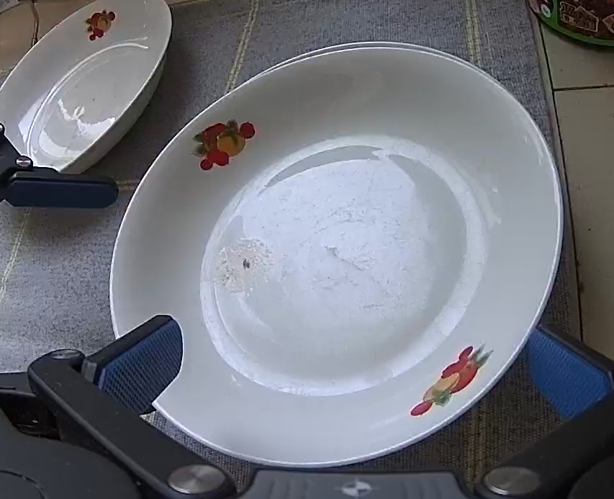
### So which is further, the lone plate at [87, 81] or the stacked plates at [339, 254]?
It's the lone plate.

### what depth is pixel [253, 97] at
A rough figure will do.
Its depth is about 9 inches.

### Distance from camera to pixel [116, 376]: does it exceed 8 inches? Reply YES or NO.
NO

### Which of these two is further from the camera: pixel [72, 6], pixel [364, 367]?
Probably pixel [72, 6].

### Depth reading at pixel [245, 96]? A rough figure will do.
It's about 9 inches away.

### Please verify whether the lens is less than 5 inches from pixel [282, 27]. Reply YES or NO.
NO

